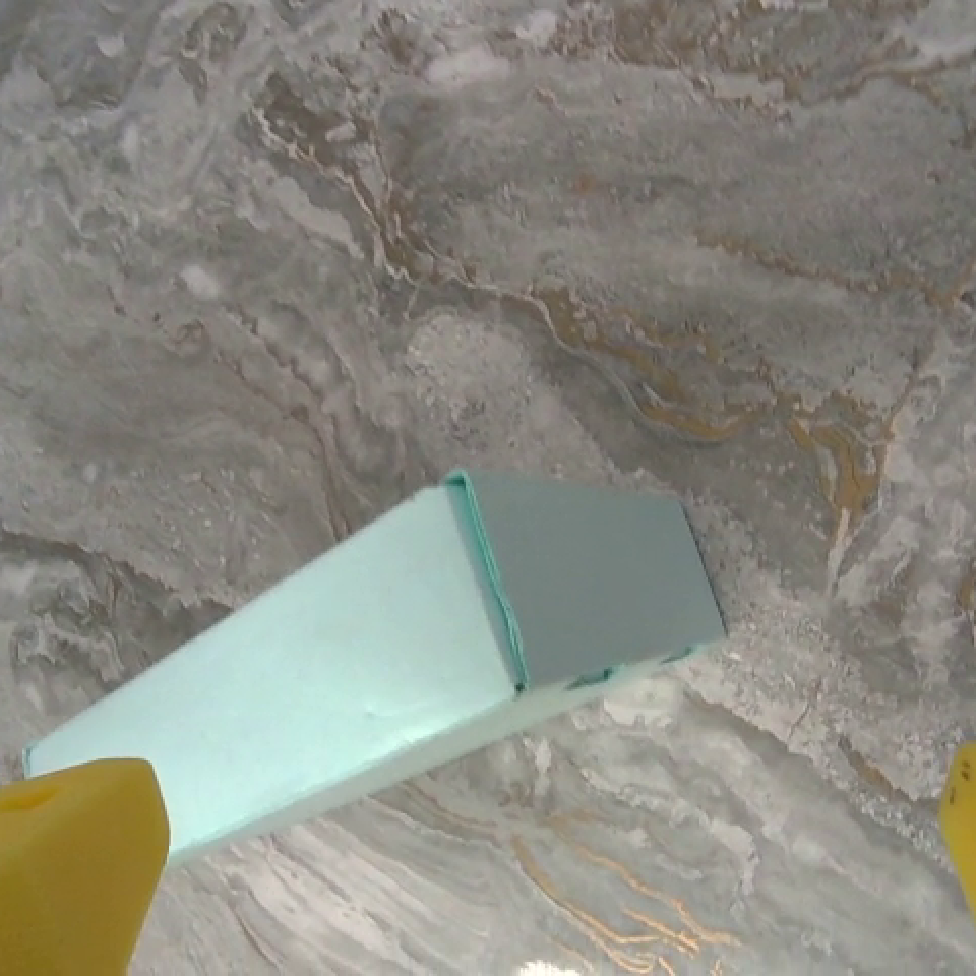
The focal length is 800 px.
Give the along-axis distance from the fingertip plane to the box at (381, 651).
approx. 48 mm
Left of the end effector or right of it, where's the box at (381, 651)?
left
